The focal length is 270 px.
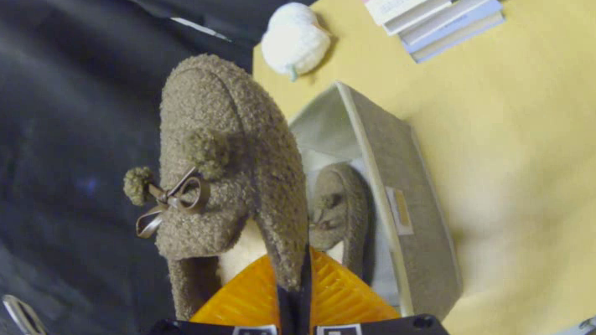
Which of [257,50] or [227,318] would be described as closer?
[227,318]

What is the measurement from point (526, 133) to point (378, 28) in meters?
0.333

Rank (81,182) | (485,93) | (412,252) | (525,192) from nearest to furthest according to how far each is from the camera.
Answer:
(412,252) < (525,192) < (485,93) < (81,182)

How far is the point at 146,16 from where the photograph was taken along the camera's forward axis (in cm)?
58.2

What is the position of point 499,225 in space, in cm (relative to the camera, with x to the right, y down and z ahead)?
(22.8, 8.1, 24.5)

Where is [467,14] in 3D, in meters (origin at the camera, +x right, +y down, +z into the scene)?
(0.232, -0.231, 0.262)

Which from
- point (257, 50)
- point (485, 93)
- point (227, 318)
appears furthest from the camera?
point (257, 50)

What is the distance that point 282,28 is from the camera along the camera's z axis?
462 mm

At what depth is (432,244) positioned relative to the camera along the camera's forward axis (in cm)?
22.4

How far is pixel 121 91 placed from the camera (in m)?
0.528

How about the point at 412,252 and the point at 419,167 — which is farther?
the point at 419,167

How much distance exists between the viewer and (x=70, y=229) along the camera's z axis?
396 mm

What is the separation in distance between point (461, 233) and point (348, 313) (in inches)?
10.31

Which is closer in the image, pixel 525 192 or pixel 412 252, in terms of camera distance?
pixel 412 252

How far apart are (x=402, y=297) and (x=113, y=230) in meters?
0.553

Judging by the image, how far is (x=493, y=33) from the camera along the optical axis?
0.268 metres

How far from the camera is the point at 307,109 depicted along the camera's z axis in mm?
261

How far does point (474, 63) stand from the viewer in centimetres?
29.2

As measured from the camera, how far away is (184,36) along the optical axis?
686mm

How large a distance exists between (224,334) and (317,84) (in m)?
0.516

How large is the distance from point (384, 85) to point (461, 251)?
301mm

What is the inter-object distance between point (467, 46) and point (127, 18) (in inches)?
31.42

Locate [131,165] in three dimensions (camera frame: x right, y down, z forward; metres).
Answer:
(-0.367, 0.001, 0.528)
